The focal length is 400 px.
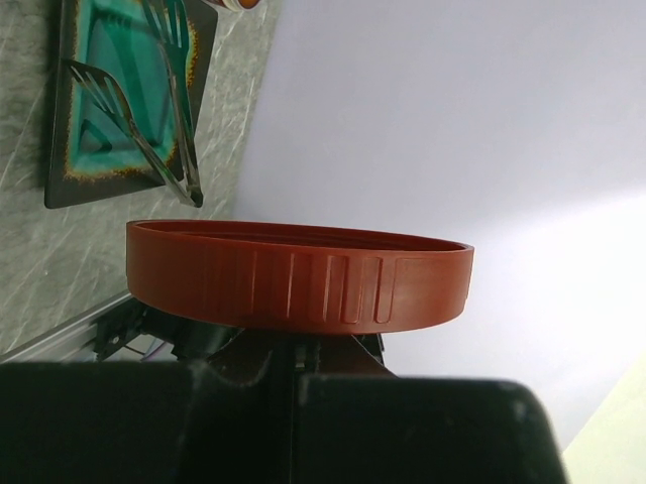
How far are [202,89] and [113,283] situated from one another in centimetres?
26.7

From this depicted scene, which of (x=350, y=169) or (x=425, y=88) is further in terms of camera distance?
(x=350, y=169)

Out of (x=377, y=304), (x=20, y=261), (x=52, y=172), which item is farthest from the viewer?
(x=20, y=261)

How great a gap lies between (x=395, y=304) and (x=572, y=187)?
2.428ft

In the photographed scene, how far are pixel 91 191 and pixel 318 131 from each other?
471 mm

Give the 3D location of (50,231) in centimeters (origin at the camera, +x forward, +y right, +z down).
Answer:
(36.9, -25.6, -1.2)

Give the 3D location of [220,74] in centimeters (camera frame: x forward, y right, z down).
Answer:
(56.0, -14.4, -24.3)

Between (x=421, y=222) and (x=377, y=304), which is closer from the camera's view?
(x=377, y=304)

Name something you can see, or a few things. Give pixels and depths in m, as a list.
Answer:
- red lid (299, 277): 0.087 m
- teal tray (71, 171): 0.344 m

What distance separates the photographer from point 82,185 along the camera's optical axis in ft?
1.181

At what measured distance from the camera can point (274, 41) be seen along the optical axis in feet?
2.298

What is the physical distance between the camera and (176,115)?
46.5 cm

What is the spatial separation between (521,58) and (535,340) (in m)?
0.522

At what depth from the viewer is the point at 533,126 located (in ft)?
2.218

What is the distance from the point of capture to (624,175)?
0.665 m

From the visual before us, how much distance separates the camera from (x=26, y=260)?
0.355 m

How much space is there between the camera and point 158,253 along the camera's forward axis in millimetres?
101

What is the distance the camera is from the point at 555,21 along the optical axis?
630 millimetres
